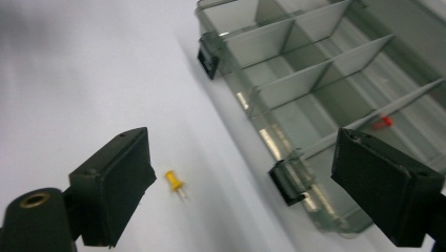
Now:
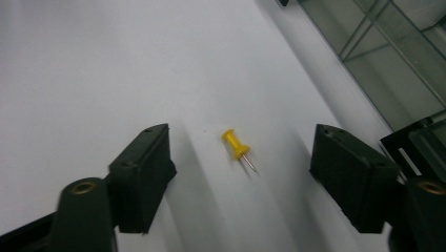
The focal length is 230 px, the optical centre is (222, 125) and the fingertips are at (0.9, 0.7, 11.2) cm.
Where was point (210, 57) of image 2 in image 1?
[159, 117]
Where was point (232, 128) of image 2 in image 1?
[172, 169]
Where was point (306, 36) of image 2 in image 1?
[227, 101]
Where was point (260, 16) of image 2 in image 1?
[195, 86]
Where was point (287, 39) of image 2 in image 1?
[214, 103]
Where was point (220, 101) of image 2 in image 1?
[165, 150]
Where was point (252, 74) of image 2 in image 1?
[188, 129]
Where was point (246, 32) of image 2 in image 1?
[185, 98]
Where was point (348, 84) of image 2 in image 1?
[254, 134]
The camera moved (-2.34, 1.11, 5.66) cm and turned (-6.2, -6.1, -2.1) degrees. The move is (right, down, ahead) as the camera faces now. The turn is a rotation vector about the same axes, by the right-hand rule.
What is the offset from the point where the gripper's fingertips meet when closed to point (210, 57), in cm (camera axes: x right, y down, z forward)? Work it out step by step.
In image 1: (159, 117)
Lens distortion: small
Corrected for the turn = (159, 117) rotated by (6.2, 6.1, 2.1) degrees = (185, 91)
Disparity in y = 91 - 57 = 34 px
Pixels from centre = 91 - 125 = -34 px
Depth = (focal length * move down - pixels from centre * move ahead) / disparity = (230 * 1.11 - (-34) * 5.66) / 34 = (255.3 - (-192.44)) / 34 = 447.74 / 34 = 13.2 cm
Right of the camera = (x - centre x) * depth / focal length = (210 - 222) * 13.2 / 230 = -0.7 cm
Down from the camera = (y - centre y) * depth / focal length = (57 - 125) * 13.2 / 230 = -3.9 cm
Offset = (right, down, depth) - fingertips = (-0.7, -3.9, 13.2) - (0.9, 0.7, 11.2) = (-1.6, -4.6, 2.0) cm
Between the fingers? no
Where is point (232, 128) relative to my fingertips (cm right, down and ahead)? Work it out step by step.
In image 1: (172, 169)
Lens distortion: small
Corrected for the turn = (172, 169) rotated by (6.2, 6.1, 2.1) degrees = (197, 142)
Disparity in x = 197 - 232 = -35 px
Pixels from centre = 197 - 222 = -25 px
Depth = (focal length * move right - pixels from centre * move ahead) / disparity = (230 * (-2.34) - (-25) * 5.66) / (-35) = (-538.2 - (-141.5)) / (-35) = -396.7 / (-35) = 11.3 cm
Right of the camera = (x - centre x) * depth / focal length = (232 - 222) * 11.3 / 230 = 0.5 cm
Down from the camera = (y - centre y) * depth / focal length = (128 - 125) * 11.3 / 230 = 0.1 cm
Offset = (right, down, depth) - fingertips = (0.5, 0.1, 11.3) - (0.9, 0.7, 11.2) = (-0.4, -0.6, 0.1) cm
Between the fingers? yes
